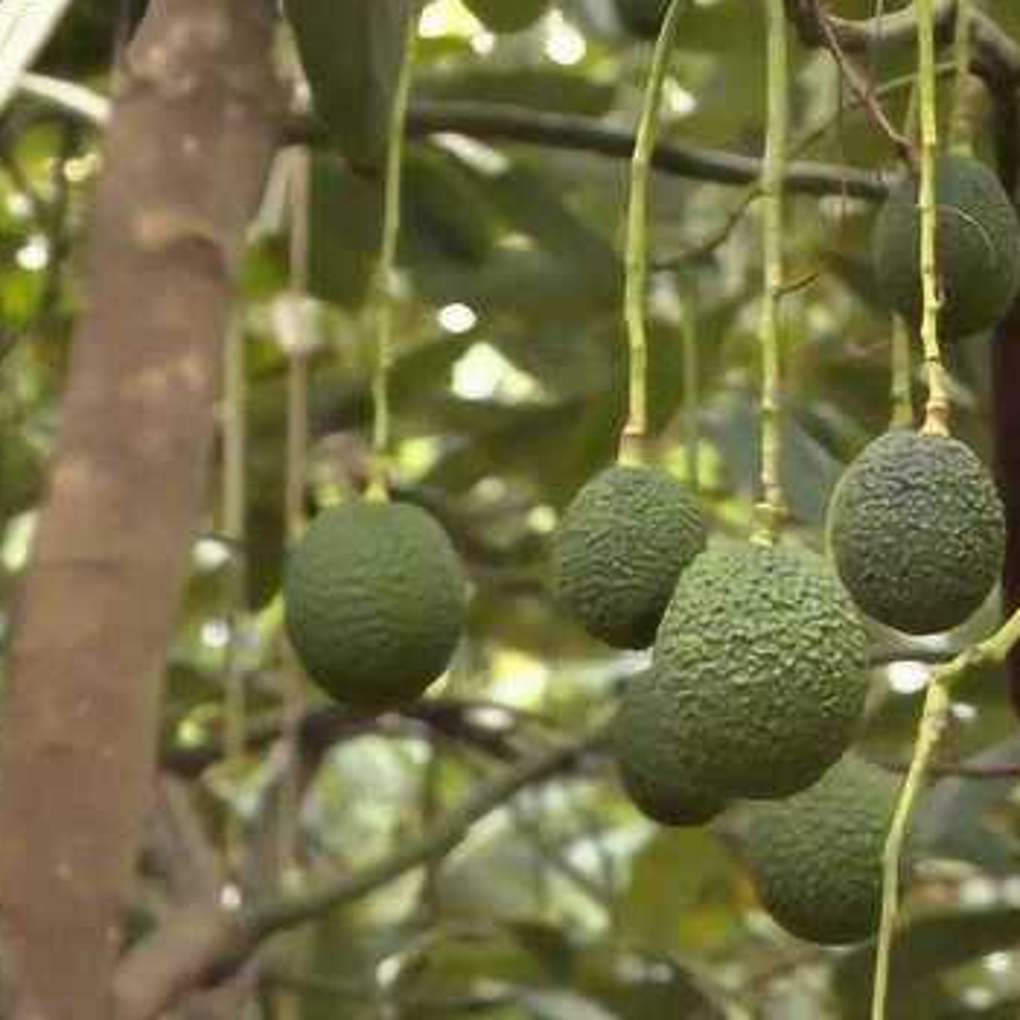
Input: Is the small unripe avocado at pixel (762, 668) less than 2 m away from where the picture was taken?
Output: yes
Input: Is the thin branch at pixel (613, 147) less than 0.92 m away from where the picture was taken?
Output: no
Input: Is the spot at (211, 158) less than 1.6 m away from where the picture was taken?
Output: no
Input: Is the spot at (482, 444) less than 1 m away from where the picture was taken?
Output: no
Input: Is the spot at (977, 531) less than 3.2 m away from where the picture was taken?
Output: yes
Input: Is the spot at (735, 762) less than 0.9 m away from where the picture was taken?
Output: no
